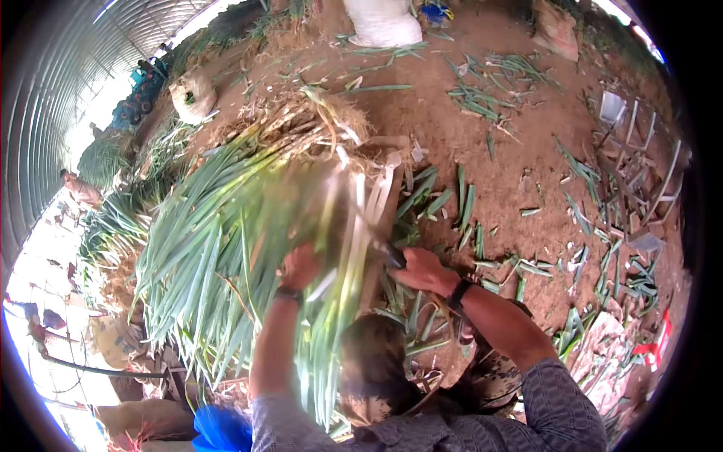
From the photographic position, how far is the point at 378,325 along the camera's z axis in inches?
15.63

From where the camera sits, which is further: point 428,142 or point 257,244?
point 428,142

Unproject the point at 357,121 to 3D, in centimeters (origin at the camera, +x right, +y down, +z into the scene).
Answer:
(3.3, -29.8, 67.7)

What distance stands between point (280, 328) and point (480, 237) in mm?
803

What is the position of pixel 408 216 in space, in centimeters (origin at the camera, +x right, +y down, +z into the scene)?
(25.5, -0.3, 93.2)

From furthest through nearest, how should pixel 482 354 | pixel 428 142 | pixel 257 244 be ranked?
pixel 428 142 → pixel 257 244 → pixel 482 354

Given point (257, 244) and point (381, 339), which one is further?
point (257, 244)

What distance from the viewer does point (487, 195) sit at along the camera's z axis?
0.861m

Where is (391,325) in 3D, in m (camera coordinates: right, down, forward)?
(0.090, 0.214, 0.417)

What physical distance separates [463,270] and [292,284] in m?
0.647

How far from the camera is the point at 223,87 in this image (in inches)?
82.96

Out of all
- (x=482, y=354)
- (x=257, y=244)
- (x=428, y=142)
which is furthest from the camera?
(x=428, y=142)

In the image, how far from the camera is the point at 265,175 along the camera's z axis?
0.590 m

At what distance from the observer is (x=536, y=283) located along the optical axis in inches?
26.38

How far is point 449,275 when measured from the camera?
0.380 meters

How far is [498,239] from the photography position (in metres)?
0.786

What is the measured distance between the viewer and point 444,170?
3.156ft

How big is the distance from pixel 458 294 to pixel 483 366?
0.186m

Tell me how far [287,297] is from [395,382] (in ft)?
0.951

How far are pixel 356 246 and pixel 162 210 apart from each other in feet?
1.846

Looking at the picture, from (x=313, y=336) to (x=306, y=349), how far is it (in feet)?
0.232

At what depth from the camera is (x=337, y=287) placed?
0.559 m

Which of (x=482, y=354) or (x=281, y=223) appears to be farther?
(x=281, y=223)
